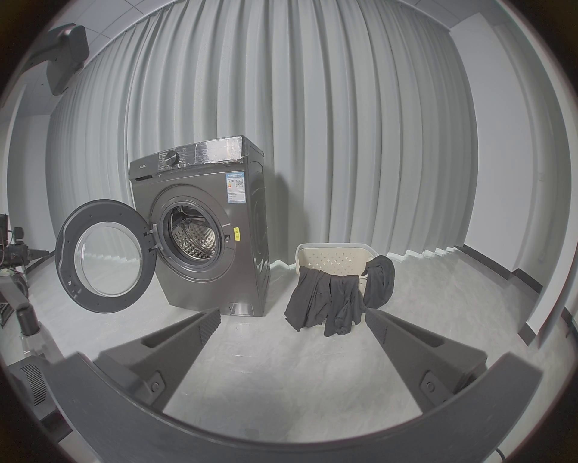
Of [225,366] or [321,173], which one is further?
[321,173]

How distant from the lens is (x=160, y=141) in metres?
0.886

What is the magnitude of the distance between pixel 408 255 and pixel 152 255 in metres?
1.963

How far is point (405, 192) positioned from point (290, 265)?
1.149 meters

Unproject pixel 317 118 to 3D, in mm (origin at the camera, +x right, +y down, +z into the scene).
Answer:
(191, -764, 917)

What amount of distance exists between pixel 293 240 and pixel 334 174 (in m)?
0.583

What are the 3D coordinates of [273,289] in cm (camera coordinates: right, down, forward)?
(-10.2, 37.9, 99.0)

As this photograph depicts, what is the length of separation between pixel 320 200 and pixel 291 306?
745 mm

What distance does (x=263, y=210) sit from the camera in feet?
2.806

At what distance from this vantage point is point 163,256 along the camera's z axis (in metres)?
0.643

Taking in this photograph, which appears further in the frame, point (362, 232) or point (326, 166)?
point (362, 232)

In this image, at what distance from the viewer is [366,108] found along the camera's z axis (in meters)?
0.891

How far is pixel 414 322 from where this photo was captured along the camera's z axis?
0.630 meters

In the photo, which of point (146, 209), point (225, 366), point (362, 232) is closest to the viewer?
point (225, 366)

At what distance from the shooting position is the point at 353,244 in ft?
2.610

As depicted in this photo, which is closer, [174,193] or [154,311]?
[174,193]

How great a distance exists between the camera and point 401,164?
39.84 inches

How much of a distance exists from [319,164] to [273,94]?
2.021 ft

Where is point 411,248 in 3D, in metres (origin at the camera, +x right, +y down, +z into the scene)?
(1.197, 0.166, 1.295)

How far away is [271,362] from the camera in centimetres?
52.7

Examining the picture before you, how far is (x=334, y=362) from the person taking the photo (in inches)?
20.31

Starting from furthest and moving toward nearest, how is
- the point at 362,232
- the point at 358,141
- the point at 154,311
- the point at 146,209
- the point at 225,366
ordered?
the point at 362,232 > the point at 358,141 > the point at 154,311 > the point at 146,209 > the point at 225,366

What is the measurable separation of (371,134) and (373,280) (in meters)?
1.003
